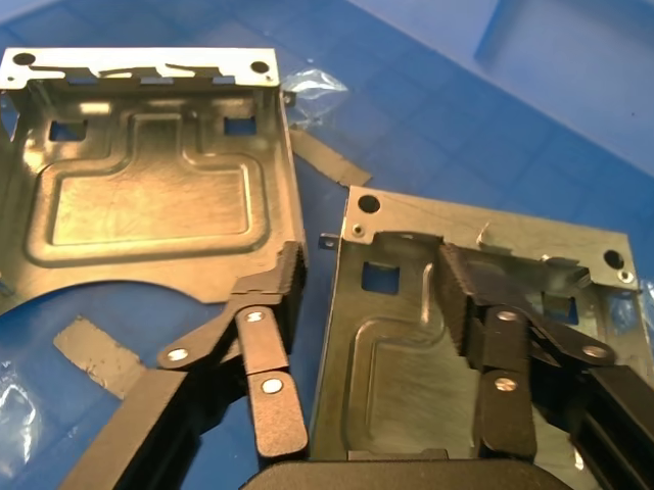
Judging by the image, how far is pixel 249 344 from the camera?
0.106m

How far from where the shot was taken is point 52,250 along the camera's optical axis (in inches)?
7.34

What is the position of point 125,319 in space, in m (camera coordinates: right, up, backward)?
(-0.079, -0.029, -0.179)

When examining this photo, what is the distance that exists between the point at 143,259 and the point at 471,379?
140 mm

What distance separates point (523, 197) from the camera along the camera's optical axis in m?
0.225

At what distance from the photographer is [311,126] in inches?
9.36

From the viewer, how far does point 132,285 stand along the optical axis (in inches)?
7.29

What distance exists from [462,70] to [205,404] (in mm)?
245

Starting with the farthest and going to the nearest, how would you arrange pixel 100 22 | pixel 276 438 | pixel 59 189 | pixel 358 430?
pixel 100 22
pixel 59 189
pixel 358 430
pixel 276 438

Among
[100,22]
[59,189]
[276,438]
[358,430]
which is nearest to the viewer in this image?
[276,438]

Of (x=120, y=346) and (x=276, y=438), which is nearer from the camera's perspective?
(x=276, y=438)

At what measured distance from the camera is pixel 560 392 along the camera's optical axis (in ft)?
0.339

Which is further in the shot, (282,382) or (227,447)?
(227,447)

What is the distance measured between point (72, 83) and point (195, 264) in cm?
10.3

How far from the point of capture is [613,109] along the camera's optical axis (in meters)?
0.233

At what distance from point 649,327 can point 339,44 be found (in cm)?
22.9

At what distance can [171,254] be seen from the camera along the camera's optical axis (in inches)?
7.46

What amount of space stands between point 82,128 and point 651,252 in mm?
285

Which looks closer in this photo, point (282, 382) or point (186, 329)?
point (282, 382)

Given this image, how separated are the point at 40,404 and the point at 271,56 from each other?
173 mm

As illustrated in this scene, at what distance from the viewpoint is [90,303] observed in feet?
0.594

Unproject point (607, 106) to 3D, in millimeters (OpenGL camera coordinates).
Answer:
(152, 75, -233)

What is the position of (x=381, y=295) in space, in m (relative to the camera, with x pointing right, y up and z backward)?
(0.022, -0.020, -0.177)
